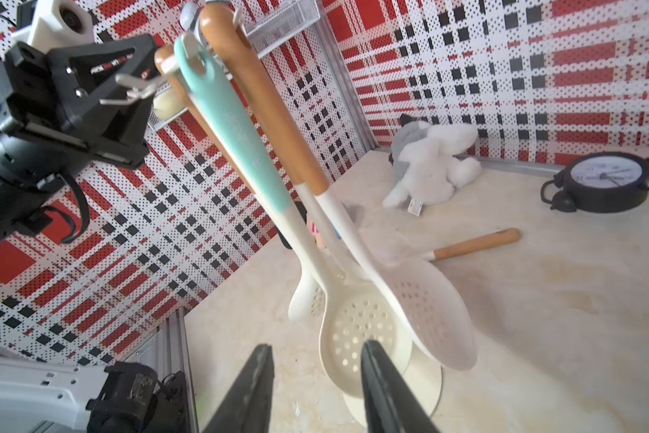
Forward gap along the gripper's pointing direction between gripper tips and the brown-handled skimmer located at (432, 307)? Roughly is fine. Reply in plain English.

Approx. 0.13 meters.

Quick sanity check: is the teal-handled skimmer located at (359, 332) closer than 0.3 meters to the end effector tips?

yes

need to line the fingers up with the brown-handled skimmer located at (432, 307), which way, left or right? Reply in plain English.

Going by the photo, right.

